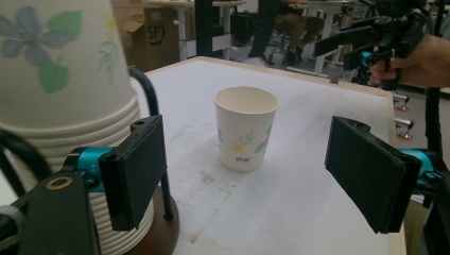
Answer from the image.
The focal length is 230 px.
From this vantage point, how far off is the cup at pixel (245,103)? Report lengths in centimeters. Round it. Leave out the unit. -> 28
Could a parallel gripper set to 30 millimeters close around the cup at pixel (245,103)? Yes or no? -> No
